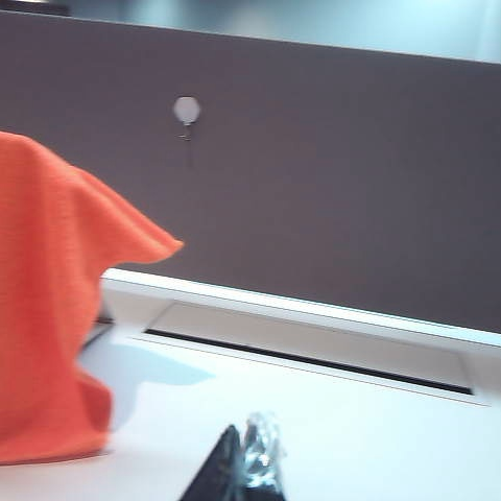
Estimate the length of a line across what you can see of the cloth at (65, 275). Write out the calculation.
True size: about 22.2 cm
Endpoints: (65, 161), (66, 456)
Apparent size = sqrt((66 - 65)^2 + (456 - 161)^2) = 295 px
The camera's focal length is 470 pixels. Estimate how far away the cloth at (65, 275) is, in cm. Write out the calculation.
Distance from the camera = focal length * true size / apparent size = 470 * 22.2 / 295 = 35.4 cm
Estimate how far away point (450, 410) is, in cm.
47.5
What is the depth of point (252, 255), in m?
0.639
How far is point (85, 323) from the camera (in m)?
0.348
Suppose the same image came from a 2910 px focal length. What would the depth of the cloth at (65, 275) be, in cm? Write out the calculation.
Distance from the camera = focal length * true size / apparent size = 2910 * 22.2 / 295 = 219.0 cm
